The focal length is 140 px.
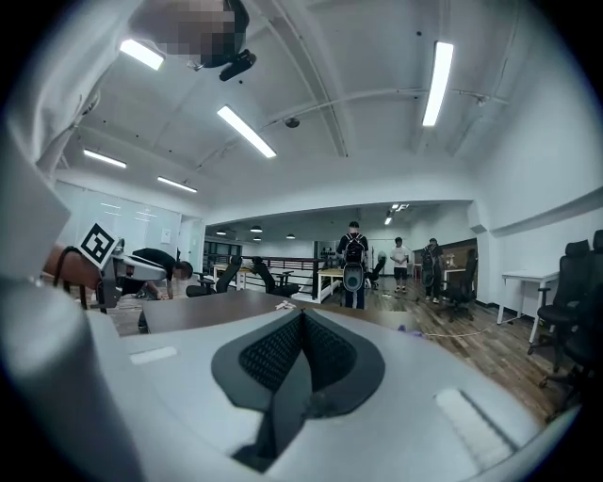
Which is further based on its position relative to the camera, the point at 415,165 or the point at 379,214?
the point at 379,214

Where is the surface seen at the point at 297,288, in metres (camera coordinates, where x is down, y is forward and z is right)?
(0.904, 2.439, -0.131)

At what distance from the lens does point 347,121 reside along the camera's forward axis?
195.2cm

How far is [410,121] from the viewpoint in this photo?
5.544 feet

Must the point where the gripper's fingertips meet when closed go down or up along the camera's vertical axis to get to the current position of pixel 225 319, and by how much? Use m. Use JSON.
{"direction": "down", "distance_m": 0.301}

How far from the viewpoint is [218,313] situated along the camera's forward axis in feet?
1.86

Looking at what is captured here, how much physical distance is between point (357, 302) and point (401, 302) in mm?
1405

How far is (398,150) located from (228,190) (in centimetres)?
491.0

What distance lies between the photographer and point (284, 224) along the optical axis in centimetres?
514.9

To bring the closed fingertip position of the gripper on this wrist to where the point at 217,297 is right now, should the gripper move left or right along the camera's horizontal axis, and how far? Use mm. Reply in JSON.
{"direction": "left", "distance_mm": 553}

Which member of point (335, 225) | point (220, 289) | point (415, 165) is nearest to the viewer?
point (220, 289)

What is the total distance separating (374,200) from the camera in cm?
250.3

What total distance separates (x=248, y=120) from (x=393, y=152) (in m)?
2.93

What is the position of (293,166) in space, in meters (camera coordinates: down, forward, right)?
(-1.797, 3.322, -0.278)

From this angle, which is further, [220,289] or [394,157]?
[394,157]

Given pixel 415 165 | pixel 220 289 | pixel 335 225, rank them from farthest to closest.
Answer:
1. pixel 335 225
2. pixel 415 165
3. pixel 220 289

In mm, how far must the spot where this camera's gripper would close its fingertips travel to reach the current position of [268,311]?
672

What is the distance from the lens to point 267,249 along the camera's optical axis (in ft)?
17.05

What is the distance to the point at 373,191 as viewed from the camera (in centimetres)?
252.1

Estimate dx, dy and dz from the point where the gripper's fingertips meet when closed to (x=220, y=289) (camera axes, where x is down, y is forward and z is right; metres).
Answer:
(0.706, 1.730, -1.234)

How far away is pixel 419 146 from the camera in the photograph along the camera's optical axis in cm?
192.0

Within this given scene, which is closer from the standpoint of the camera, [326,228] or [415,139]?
[415,139]

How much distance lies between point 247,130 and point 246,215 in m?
2.53

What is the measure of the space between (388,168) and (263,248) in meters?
4.62

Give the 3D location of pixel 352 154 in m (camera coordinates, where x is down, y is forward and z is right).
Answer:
(-1.807, 2.743, 1.047)

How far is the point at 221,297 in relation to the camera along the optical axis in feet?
2.63

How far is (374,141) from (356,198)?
1.25m
